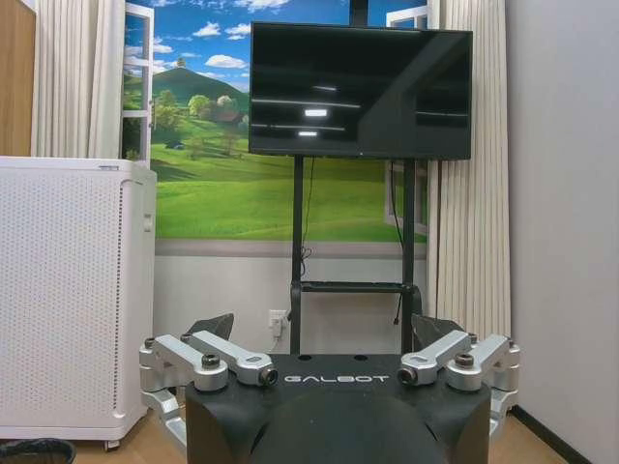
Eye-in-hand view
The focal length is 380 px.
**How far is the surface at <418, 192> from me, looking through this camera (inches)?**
72 in.

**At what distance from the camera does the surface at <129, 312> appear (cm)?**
136 cm.

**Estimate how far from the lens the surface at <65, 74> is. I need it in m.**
1.68 m.

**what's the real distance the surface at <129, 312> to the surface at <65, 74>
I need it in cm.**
114 cm.

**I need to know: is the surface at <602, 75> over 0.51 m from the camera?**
Yes.

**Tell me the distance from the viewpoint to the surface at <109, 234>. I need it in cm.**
132 cm.

